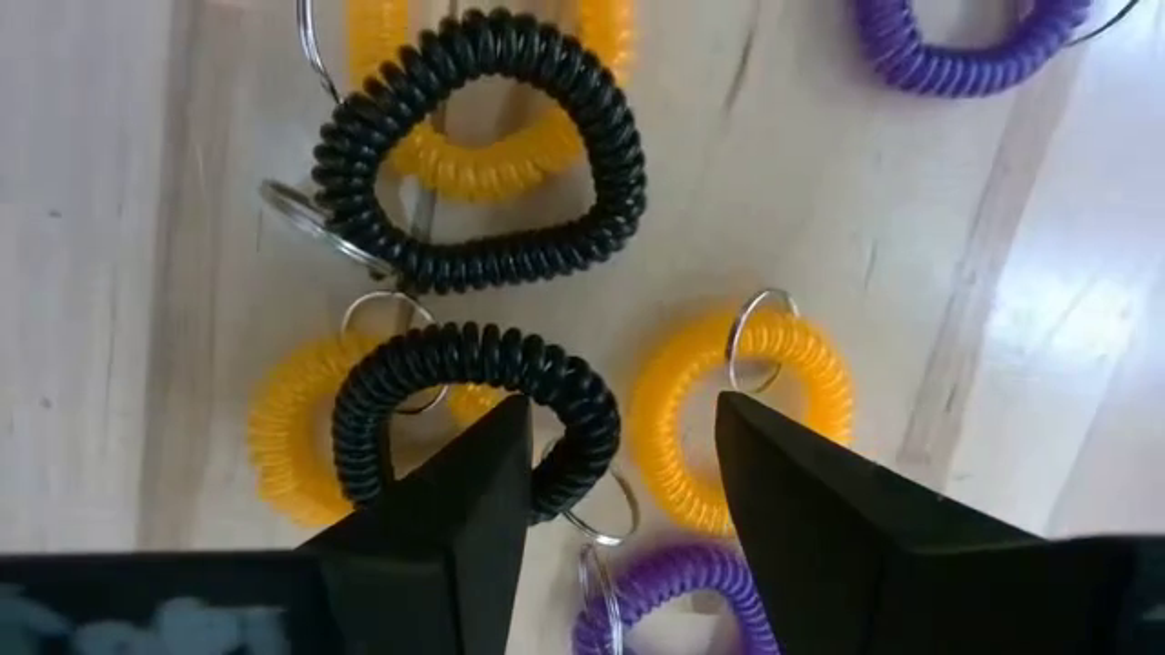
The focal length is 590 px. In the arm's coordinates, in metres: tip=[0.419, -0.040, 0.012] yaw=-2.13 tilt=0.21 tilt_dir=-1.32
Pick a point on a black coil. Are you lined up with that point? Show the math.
Black coil: pixel (465, 390)
Spot straight below the gripper: (619, 396)
Error right in the picture ≈ -0.031 m
Error up in the picture ≈ 0.005 m
Picture right, in the arm's axes = (cos(yaw), sin(yaw)) = (cos(-2.13), sin(-2.13)) = (-0.531, -0.848)
Picture up, in the arm's axes = (-sin(yaw), cos(yaw)) = (0.848, -0.531)
Move = error right × picture right + error up × picture up = -0.031 × (-0.531, -0.848) + 0.005 × (0.848, -0.531) = (0.021, 0.024) m
New position = tip + move = (0.419, -0.040) + (0.021, 0.024) = (0.440, -0.016) m
Distance to move = √(0.021² + 0.024²) = 0.032 m
Lined up (within 0.02 m)? 0.032 ≥ 0.02, so no
